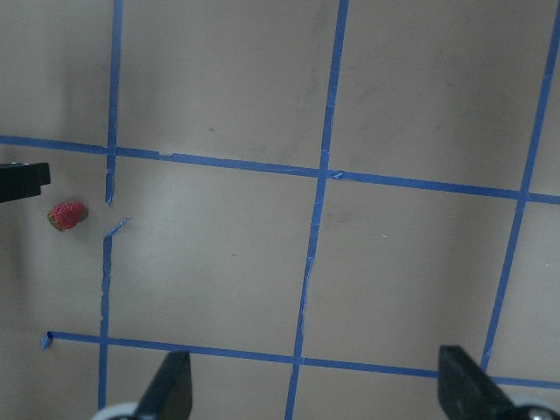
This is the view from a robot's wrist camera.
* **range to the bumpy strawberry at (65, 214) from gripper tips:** 0.392 meters
